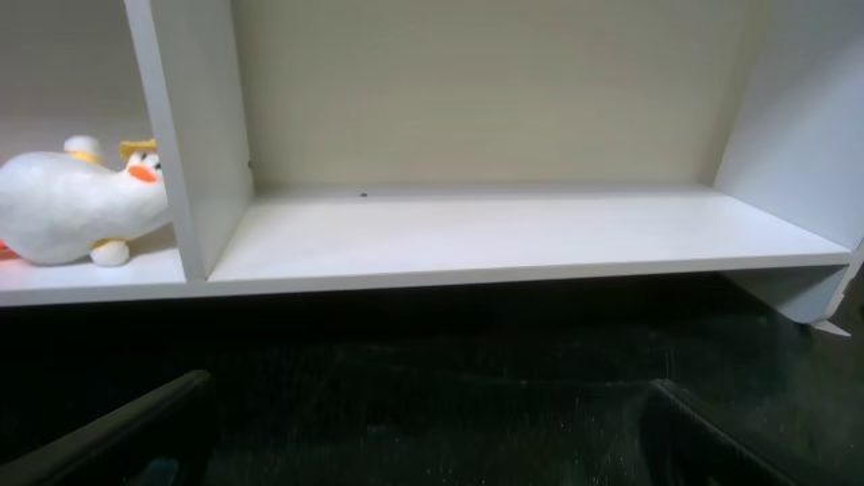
Q1. A crop window starts centred on the image; to move it farther from the white duck, should it slide right or left?
A1. Right.

Q2. Would the white duck appear on the right or left if this photo were shown unmirrored?
A2. Left.

